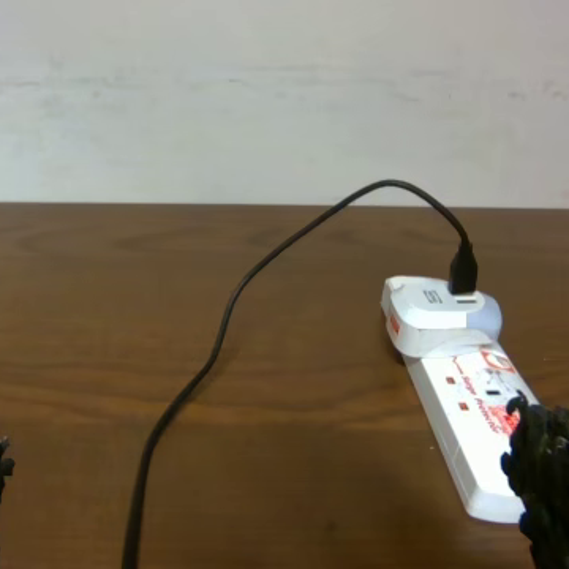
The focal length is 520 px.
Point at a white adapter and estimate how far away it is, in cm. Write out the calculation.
Pixel: (443, 326)
Edge pixels: (426, 412), (517, 372)
Size in pixels = √((517 - 426)² + (412 - 372)²) = 99 px
Physical size ≈ 6.3 cm
Depth = focal length · physical size / size in pixels = 520 · 6.3 / 99 = 33.1 cm
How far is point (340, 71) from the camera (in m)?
0.54
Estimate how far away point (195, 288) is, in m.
0.46
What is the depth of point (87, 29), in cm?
51.9
